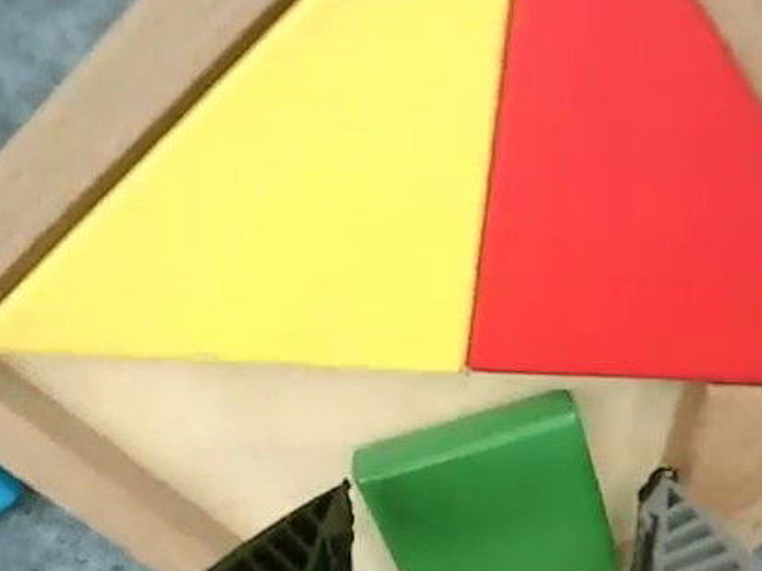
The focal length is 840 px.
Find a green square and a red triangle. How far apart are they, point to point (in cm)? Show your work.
Green square: at (486, 505), depth ≈ 12.9 cm
Red triangle: at (664, 241), depth ≈ 10.8 cm
Offset across the image ≈ 4.2 cm
Depth offset = 12.9 − 10.8 = 2.1 cm
Total distance = √(offset across the image² + depth offset²) = √(4.2² + 2.1²) = 4.7 cm
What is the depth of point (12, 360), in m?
0.119
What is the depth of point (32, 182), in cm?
10.2
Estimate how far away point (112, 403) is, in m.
0.126
